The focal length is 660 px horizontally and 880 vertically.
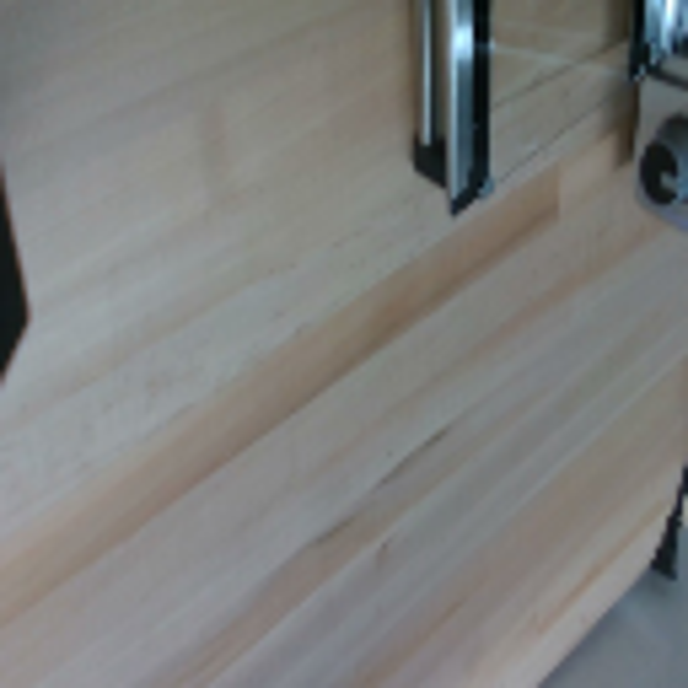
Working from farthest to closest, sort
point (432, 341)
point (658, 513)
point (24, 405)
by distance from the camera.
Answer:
point (658, 513) > point (432, 341) > point (24, 405)

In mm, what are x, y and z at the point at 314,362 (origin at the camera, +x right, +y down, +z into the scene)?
(-18, 9, 393)

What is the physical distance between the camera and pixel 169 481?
1.194 ft

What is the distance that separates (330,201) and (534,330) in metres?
0.207

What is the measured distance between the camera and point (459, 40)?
0.328m

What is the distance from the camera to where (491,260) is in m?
0.447

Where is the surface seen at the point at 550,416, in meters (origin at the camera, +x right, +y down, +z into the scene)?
(0.168, 0.045, 0.544)

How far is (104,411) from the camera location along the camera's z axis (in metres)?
0.331

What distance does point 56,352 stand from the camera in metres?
0.309

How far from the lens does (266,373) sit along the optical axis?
377 millimetres

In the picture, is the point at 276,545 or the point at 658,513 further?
the point at 658,513

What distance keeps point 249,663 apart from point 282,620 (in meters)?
0.029

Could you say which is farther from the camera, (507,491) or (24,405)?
(507,491)

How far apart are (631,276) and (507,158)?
0.186 metres

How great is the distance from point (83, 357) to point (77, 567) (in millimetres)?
90

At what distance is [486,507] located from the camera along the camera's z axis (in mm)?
534

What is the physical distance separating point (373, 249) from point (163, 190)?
0.127 m

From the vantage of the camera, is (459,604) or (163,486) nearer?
(163,486)

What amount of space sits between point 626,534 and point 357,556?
1.167 feet

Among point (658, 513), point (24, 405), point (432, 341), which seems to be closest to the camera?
point (24, 405)

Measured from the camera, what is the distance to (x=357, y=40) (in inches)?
13.52

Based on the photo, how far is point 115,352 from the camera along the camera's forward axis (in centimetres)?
32.5

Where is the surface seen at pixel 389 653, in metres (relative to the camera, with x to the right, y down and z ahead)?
(0.035, 0.182, 0.523)
